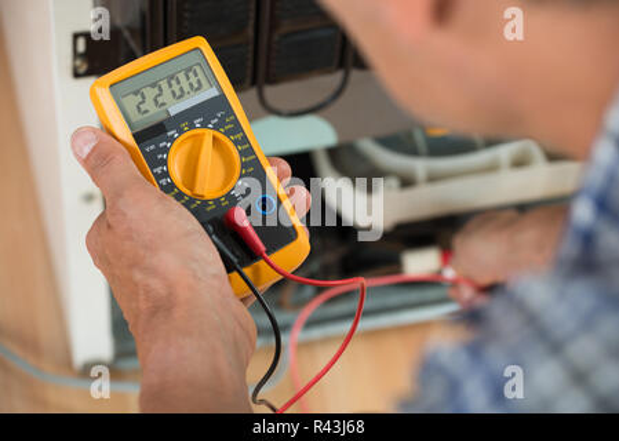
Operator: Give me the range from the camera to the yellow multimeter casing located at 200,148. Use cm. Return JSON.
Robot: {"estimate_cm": 67.8}
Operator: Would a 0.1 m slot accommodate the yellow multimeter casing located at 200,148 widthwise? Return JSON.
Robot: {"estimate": true}
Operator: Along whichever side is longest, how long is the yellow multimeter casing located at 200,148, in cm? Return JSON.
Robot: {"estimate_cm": 14.4}
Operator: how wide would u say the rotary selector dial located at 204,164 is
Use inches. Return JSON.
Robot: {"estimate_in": 1.6}
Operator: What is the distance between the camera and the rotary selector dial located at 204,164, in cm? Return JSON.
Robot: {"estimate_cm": 67.1}
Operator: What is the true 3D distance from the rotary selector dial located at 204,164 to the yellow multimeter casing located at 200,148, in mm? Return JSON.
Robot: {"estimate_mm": 12}
